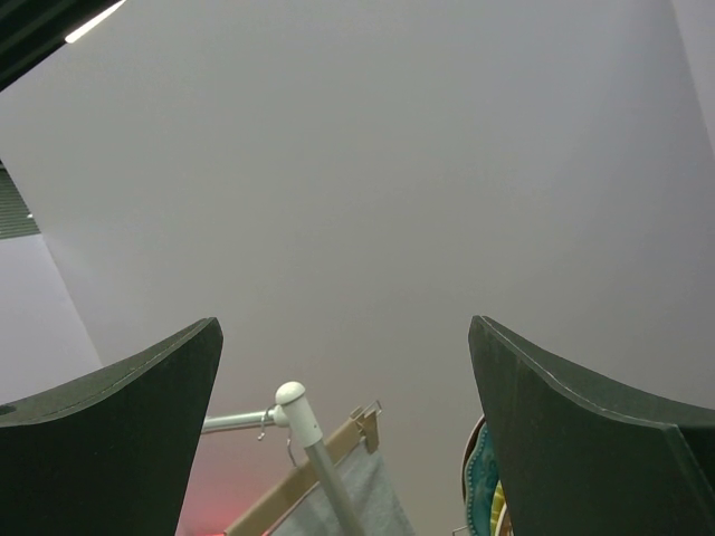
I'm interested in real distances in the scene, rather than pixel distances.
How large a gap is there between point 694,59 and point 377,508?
0.67 m

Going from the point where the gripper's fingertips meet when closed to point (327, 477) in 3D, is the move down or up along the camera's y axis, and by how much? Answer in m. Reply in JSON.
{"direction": "down", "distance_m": 0.189}

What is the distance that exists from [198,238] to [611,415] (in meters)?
0.85

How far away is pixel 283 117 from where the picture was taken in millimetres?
729

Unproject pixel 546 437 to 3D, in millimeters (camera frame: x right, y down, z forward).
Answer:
(38, 34, 88)

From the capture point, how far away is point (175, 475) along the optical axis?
0.11m

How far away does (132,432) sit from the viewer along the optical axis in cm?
9.2

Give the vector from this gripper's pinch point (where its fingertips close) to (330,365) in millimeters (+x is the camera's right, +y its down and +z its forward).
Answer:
(-51, 158, 670)

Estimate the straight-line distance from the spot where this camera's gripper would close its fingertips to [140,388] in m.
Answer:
0.07

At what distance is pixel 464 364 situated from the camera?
0.75 meters

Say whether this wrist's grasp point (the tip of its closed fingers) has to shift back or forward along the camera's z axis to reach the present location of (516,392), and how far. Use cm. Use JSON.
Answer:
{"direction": "back", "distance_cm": 4.5}

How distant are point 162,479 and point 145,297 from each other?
900mm

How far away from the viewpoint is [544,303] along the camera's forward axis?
680 millimetres

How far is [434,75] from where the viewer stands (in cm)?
64.6

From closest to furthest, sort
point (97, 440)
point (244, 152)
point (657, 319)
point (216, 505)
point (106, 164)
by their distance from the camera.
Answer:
point (97, 440), point (657, 319), point (244, 152), point (106, 164), point (216, 505)

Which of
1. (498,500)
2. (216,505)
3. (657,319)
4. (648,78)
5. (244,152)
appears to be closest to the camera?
(498,500)

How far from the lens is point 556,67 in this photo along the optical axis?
60.0 cm

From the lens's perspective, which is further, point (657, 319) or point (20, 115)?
point (20, 115)

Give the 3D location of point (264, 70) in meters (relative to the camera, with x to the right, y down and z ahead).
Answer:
(-0.159, -0.329, 0.719)

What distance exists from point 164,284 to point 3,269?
0.33 m

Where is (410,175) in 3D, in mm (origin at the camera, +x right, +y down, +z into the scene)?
(79, -149, 691)

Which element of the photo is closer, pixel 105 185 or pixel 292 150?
pixel 292 150

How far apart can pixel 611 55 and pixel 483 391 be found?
24.65 inches

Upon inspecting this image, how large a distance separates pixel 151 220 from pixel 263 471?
23.08 inches

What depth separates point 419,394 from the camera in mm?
785

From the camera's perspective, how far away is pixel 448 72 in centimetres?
64.0
